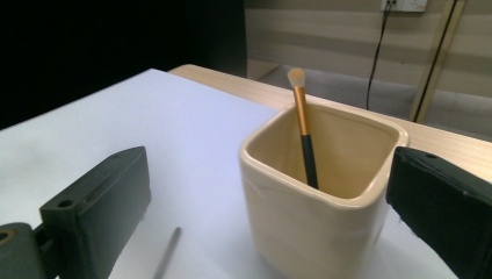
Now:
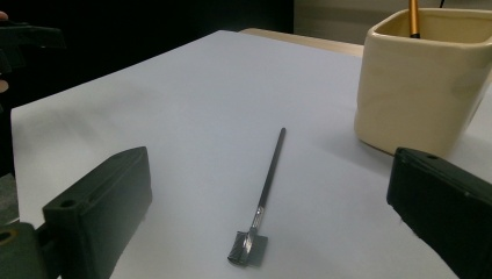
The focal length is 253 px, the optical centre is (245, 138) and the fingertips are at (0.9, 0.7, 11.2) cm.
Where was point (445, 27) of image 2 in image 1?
[339, 127]
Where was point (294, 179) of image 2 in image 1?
out of view
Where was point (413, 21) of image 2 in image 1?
[302, 121]
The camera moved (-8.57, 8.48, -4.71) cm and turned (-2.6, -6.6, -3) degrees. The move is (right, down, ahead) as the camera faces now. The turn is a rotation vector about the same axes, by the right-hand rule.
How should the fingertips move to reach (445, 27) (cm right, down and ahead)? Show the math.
In image 1: (339, 127)
Lens distortion: small
With the camera's turn undone = (339, 127) rotated by (2.6, 6.6, 3) degrees = (375, 121)
Shift in y = 121 - 27 = 94 px
Pixels from centre = 121 - 138 = -17 px
Depth = (focal length * move down - pixels from centre * move ahead) / shift = (253 * 8.48 - (-17) * (-4.71)) / 94 = (2145.44 - 80.07) / 94 = 2065.37 / 94 = 22.0 cm
Right of the camera: about 17.5 cm
Down from the camera: about -9.8 cm
Offset = (right, down, depth) - fingertips = (17.5, -9.8, 22.0) - (0.9, 0.7, 11.2) = (16.6, -10.5, 10.8) cm
Would closing now pinch that exact spot? no
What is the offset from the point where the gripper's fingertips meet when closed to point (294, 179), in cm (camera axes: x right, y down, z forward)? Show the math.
In image 1: out of view, so can't triangulate
Estimated depth: about 23.6 cm
Right of the camera = (x - centre x) * depth / focal length = (294 - 245) * 23.6 / 253 = 4.6 cm
Down from the camera = (y - centre y) * depth / focal length = (179 - 138) * 23.6 / 253 = 3.8 cm
Offset = (right, down, depth) - fingertips = (4.6, 3.8, 23.6) - (0.9, 0.7, 11.2) = (3.7, 3.1, 12.4) cm
Would closing now pinch that exact spot? no
